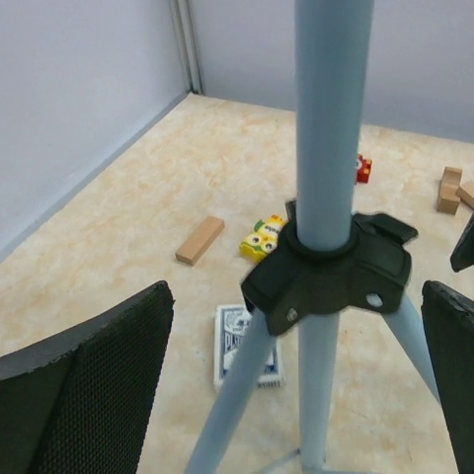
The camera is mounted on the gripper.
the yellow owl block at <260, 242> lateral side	left
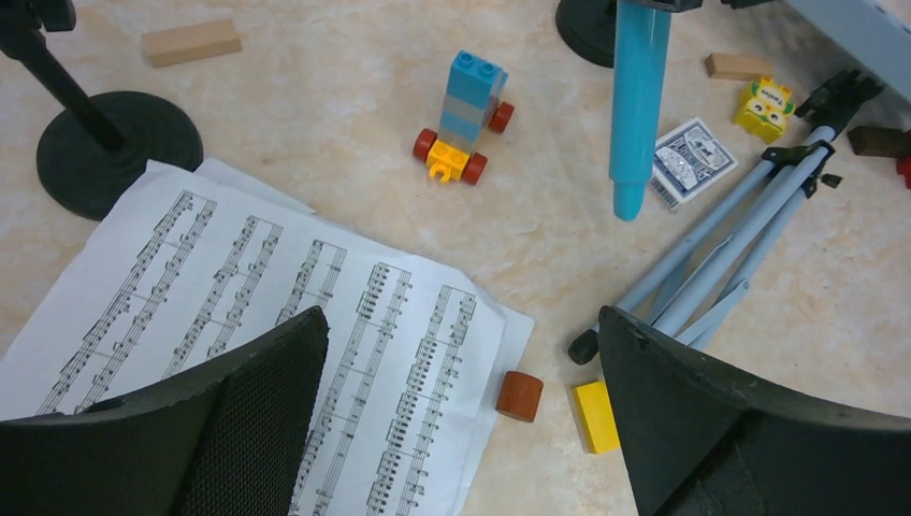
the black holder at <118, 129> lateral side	left
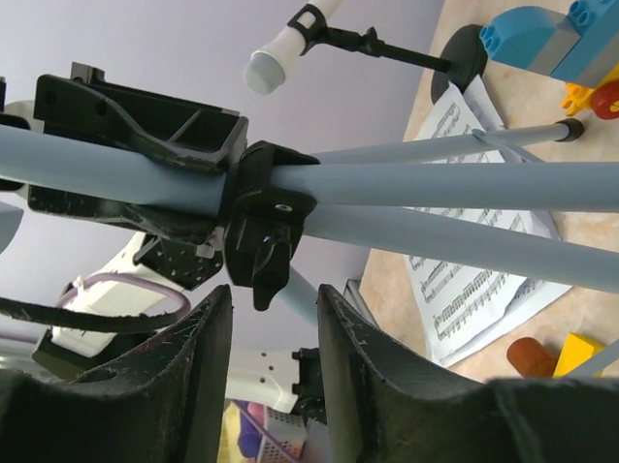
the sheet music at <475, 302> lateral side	right
